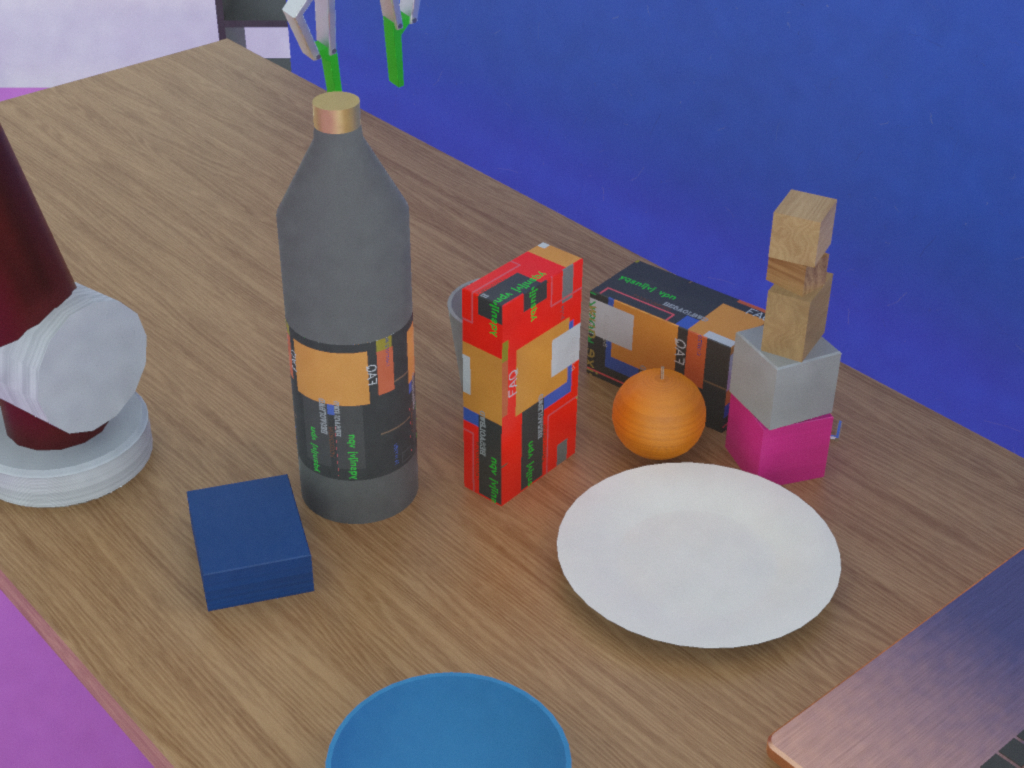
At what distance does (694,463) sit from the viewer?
1.118 m

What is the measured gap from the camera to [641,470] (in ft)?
3.645

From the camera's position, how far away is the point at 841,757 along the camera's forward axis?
0.887m

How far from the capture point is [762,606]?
100.3 centimetres

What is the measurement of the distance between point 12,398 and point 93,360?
2.46 inches

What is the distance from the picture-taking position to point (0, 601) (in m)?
1.950

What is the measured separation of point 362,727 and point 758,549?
0.328 metres

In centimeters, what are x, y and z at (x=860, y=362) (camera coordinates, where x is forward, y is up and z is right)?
(138.2, 2.0, 32.4)

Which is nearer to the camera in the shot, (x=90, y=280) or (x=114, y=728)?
(x=90, y=280)

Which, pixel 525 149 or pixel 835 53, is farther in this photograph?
pixel 525 149

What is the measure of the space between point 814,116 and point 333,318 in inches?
21.46

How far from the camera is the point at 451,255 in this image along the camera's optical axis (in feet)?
4.629

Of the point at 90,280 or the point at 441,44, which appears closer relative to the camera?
the point at 90,280

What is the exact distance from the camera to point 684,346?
1161mm

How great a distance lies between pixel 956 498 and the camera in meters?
1.112

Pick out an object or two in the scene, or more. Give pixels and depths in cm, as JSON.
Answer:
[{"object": "plate", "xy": [698, 555], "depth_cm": 105.0}]

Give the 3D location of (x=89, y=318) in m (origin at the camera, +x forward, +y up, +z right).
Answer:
(1.040, 0.046, -0.296)

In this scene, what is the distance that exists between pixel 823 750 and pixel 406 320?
1.279 feet
